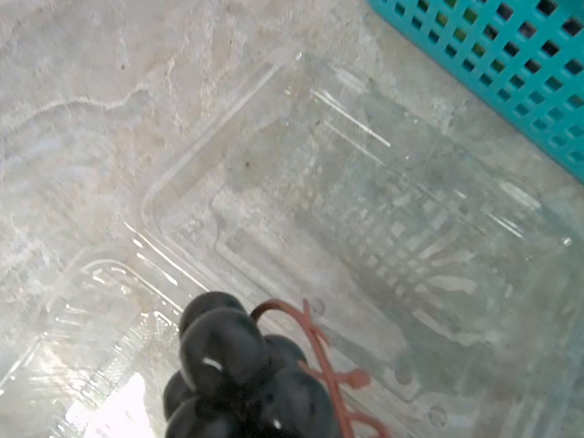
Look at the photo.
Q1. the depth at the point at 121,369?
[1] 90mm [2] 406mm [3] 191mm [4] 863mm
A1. 3

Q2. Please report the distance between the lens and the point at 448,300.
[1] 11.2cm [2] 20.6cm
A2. 2

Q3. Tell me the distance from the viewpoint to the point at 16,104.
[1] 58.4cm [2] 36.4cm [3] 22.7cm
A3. 3

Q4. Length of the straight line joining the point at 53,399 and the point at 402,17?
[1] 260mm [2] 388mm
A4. 1

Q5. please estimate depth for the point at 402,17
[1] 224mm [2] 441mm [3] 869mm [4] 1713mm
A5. 1

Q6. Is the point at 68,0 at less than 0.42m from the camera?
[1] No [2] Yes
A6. 2

